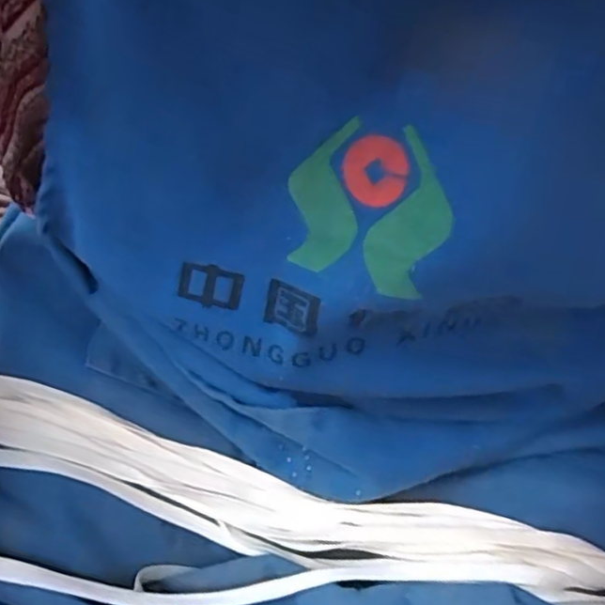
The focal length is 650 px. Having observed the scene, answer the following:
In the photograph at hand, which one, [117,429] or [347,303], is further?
[117,429]

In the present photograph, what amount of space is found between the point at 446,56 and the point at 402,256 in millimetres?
69

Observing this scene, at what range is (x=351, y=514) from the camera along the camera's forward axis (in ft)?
1.024

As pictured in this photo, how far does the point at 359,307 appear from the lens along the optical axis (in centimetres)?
25.1

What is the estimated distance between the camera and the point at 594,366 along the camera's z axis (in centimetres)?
29.0

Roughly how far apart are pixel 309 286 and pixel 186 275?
0.193ft

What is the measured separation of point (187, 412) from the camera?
0.338 m

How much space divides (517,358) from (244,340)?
0.120 m

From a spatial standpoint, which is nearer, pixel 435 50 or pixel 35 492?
pixel 435 50

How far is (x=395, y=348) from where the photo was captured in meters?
0.285

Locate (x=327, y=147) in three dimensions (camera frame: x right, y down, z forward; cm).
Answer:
(0.9, -5.7, 24.0)

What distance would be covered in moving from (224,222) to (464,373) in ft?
0.416

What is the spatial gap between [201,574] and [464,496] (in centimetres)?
13.1

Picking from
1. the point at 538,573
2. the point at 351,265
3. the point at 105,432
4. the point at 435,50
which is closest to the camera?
the point at 435,50

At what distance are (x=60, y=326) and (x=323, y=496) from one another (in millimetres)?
163

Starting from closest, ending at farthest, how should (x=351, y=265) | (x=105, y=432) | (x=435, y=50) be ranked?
(x=435, y=50)
(x=351, y=265)
(x=105, y=432)

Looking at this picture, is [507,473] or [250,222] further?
[507,473]

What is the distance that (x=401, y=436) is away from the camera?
0.303 m

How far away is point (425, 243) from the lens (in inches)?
9.06

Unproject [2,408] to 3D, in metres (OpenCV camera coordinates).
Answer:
(-0.147, 0.052, 0.311)

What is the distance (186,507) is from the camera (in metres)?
0.323

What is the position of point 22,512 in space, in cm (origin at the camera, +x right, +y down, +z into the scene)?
(-12.4, 9.3, 28.2)

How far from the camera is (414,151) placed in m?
0.227
